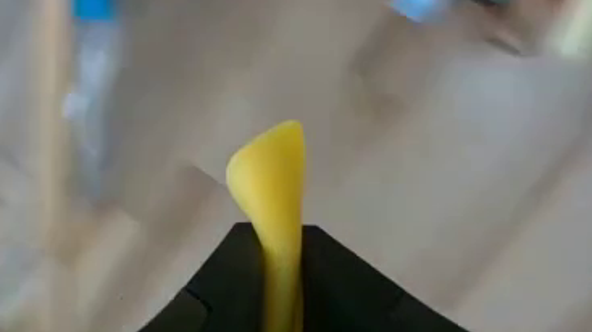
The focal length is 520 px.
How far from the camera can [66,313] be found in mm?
341

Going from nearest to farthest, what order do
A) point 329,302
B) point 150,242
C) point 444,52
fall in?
point 329,302, point 444,52, point 150,242

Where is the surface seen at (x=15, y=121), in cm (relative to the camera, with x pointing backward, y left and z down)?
(-31.2, 17.8, -2.8)

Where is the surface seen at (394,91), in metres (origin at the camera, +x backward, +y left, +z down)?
(-0.285, -0.051, -0.040)

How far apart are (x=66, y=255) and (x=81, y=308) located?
3.9 cm

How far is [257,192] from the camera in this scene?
9.4cm

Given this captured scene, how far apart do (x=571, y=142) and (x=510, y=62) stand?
5.2 centimetres

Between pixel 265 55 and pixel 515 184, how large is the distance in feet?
0.49

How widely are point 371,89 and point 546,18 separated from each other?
9.9 cm

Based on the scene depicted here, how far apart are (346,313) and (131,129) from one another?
0.26m

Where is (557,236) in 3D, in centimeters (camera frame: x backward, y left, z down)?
(-29.3, -13.6, 3.7)

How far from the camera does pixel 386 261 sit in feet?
1.01

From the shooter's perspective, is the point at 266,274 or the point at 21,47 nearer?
the point at 266,274

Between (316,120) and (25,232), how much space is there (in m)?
0.21

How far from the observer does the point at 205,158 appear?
305 millimetres

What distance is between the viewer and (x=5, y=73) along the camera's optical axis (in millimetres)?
305

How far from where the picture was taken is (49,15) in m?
0.27

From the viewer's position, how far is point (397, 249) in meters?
0.30

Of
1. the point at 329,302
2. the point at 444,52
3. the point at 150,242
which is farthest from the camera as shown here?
the point at 150,242

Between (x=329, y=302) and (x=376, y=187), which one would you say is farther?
(x=376, y=187)

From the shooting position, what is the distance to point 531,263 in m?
0.30

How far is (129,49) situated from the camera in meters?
0.29

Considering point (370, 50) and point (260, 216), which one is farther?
point (370, 50)
